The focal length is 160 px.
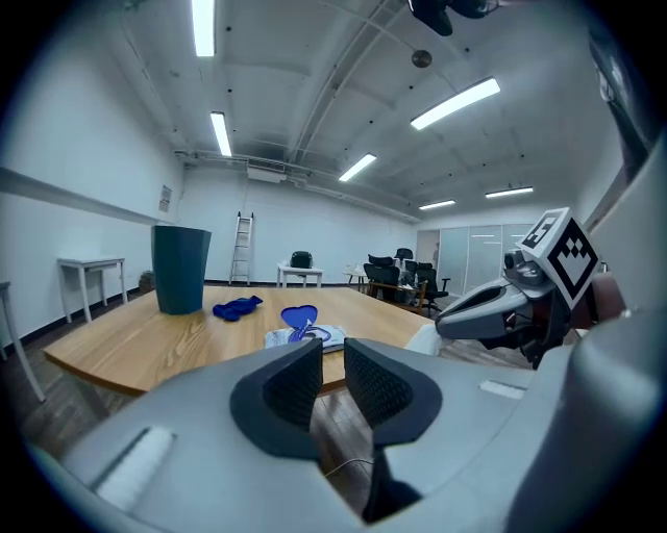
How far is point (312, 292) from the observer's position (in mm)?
945

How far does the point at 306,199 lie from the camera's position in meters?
4.371

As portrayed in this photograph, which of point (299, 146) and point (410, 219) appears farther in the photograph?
point (410, 219)

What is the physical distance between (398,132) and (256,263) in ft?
14.835

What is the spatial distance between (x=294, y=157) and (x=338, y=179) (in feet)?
4.533

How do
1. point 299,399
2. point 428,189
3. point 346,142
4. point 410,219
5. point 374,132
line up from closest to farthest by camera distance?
1. point 299,399
2. point 374,132
3. point 346,142
4. point 428,189
5. point 410,219

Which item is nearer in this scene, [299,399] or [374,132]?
[299,399]

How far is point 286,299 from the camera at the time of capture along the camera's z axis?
0.748 m

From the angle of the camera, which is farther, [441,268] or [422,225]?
[422,225]

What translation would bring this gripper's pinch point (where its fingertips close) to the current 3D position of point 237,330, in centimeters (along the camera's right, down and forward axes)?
(-28.2, 14.4, 27.8)

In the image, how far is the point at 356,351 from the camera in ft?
0.295

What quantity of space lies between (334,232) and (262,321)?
14.411ft

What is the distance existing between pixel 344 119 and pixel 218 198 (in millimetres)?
3490

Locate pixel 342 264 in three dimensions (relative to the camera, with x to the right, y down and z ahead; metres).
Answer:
(0.300, 0.098, 4.827)

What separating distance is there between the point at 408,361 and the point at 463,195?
679.8 cm

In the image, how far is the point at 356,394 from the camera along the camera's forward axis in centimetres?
8.4

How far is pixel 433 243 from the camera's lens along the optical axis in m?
5.370

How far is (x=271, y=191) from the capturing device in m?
3.951

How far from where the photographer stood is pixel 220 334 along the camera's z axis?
346mm

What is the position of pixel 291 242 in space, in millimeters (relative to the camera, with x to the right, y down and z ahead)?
(-1139, -546, 4219)

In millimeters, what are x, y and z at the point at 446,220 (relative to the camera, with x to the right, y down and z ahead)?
(4221, -1547, 4970)

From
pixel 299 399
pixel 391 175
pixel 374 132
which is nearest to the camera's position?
pixel 299 399

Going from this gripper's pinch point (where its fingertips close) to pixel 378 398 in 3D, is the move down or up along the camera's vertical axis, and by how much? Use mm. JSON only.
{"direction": "down", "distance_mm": 20}

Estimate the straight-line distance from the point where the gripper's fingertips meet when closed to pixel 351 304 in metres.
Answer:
0.681

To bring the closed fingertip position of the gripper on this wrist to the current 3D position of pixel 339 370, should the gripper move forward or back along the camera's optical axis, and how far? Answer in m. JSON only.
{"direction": "forward", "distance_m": 0.177}

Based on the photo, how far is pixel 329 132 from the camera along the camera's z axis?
2.802 m

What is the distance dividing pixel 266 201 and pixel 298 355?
4.553m
